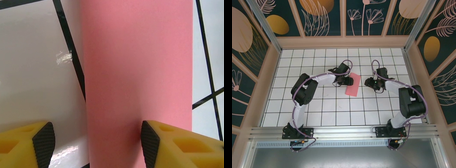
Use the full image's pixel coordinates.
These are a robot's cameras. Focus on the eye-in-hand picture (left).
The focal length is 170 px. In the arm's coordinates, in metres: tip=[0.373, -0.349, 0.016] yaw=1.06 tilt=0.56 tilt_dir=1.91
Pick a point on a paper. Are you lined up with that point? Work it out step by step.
Paper: pixel (138, 55)
Where the gripper would land: (93, 124)
Error right in the image ≈ 0.029 m
Error up in the image ≈ 0.039 m
Image right, in the arm's axes = (cos(yaw), sin(yaw)) = (cos(1.06), sin(1.06)) = (0.489, 0.872)
Image up, in the arm's axes = (-sin(yaw), cos(yaw)) = (-0.872, 0.489)
Move = error right × image right + error up × image up = 0.029 × (0.489, 0.872) + 0.039 × (-0.872, 0.489) = (-0.020, 0.044) m
Goal = tip + move = (0.373, -0.349) + (-0.020, 0.044) = (0.353, -0.305) m
Distance to move = √((-0.020)² + 0.044²) = 0.048 m
Lined up (within 0.02 m)? 0.048 ≥ 0.02, so no
